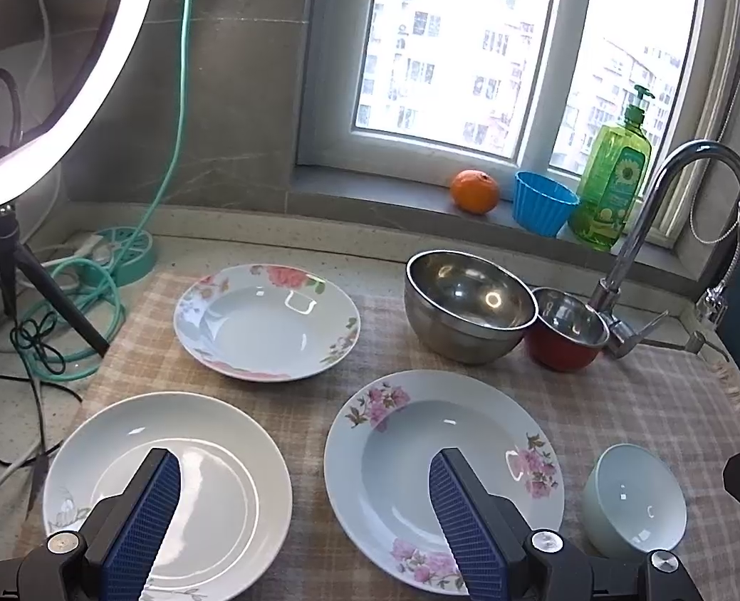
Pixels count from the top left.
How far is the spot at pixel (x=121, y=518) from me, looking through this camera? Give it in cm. 7.2 cm
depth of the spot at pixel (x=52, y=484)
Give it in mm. 230 mm
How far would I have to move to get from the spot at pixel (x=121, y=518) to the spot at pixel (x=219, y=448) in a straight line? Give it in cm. 25.6 cm
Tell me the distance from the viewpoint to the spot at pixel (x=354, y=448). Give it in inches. 12.7 in
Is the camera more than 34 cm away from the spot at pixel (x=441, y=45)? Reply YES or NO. YES
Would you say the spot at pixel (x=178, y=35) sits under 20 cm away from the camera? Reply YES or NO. NO
